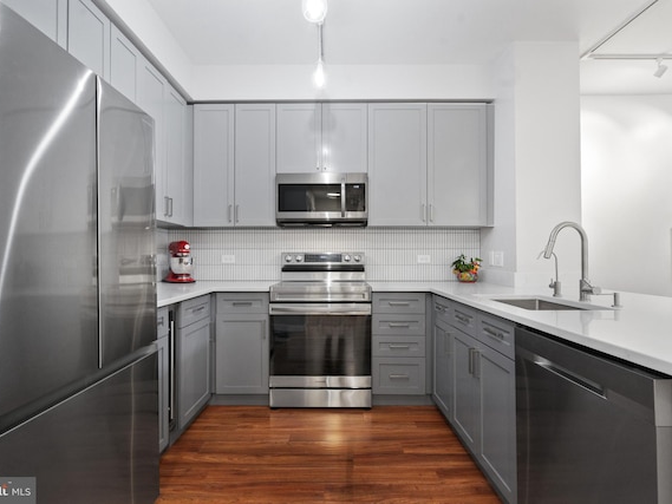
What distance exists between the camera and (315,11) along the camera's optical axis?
70.8 inches

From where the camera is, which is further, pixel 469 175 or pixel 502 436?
pixel 469 175

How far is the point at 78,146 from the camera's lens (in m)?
1.16

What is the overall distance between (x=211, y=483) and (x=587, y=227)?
3741 mm

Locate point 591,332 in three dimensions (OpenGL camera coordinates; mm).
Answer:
(765, -241, -1236)

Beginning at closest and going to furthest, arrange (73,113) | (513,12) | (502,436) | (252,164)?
1. (73,113)
2. (502,436)
3. (513,12)
4. (252,164)

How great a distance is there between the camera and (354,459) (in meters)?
2.30

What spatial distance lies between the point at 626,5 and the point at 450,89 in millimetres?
1229

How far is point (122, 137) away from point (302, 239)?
2.40 m

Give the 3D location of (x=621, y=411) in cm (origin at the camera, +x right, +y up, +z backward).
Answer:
(75, -42, -108)

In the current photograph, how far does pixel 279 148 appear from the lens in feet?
11.4

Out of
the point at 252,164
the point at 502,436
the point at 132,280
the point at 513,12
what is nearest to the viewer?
the point at 132,280

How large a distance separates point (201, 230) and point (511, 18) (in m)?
2.96

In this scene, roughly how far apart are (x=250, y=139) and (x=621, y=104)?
339cm

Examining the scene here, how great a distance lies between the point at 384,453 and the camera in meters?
2.37

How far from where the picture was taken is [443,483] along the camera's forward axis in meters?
2.07

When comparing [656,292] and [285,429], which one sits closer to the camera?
[285,429]

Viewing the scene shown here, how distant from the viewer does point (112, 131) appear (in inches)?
53.1

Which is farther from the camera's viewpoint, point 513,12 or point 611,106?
point 611,106

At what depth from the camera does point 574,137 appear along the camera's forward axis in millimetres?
3001

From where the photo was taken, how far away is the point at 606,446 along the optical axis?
44.8 inches

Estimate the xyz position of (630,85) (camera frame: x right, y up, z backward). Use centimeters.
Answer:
(258, 146, -362)

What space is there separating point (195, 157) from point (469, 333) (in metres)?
2.62
